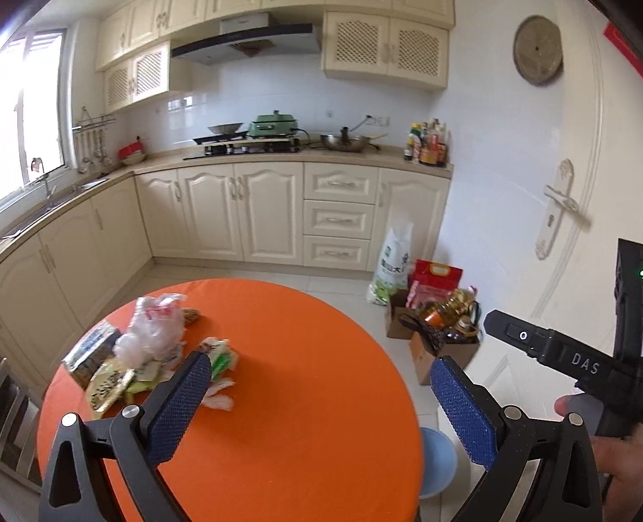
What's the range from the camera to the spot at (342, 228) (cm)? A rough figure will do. 160 centimeters
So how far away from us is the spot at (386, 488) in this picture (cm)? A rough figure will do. 19 centimeters
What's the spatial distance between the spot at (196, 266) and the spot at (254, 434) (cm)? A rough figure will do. 177 centimeters
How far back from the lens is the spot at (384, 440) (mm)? 237 millimeters
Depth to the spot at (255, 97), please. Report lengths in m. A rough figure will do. 1.70 meters
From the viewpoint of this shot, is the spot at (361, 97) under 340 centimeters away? yes
